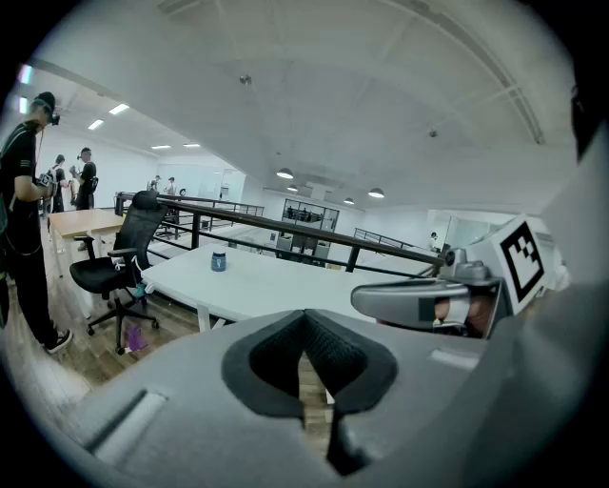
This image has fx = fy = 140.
What distance is the small blue cup at pixel (218,262) from the camera at? 63cm.
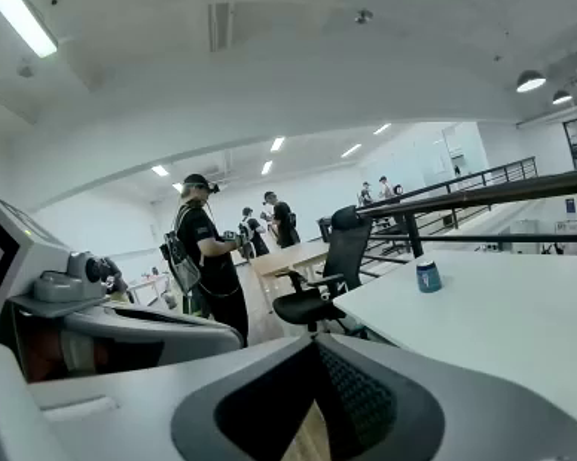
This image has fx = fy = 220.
What distance is the spot at pixel (363,113) from the camera at? 285cm.
